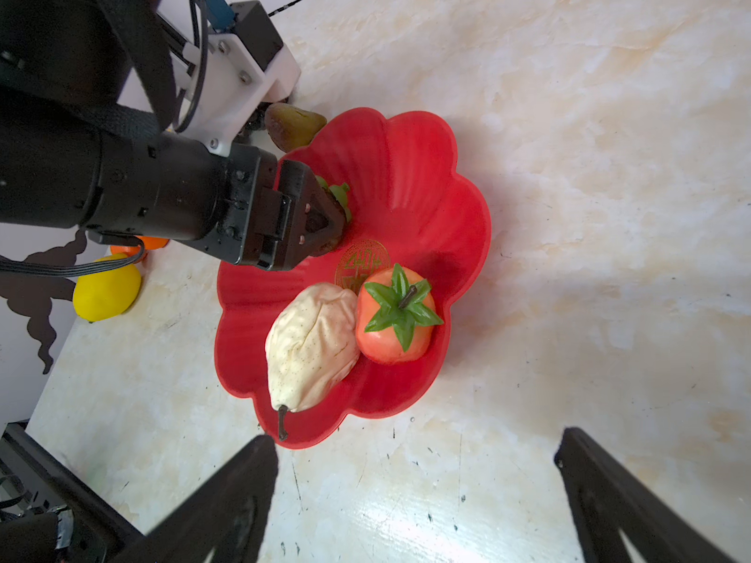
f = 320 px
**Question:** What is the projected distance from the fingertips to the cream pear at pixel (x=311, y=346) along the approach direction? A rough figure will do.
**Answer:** 10 cm

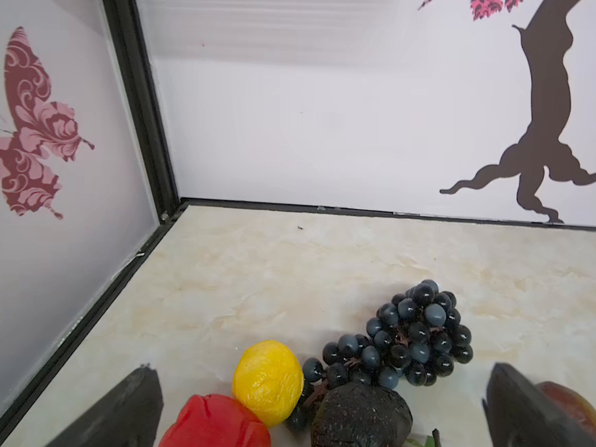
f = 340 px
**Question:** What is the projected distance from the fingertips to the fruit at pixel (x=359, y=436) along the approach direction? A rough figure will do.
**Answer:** 7 cm

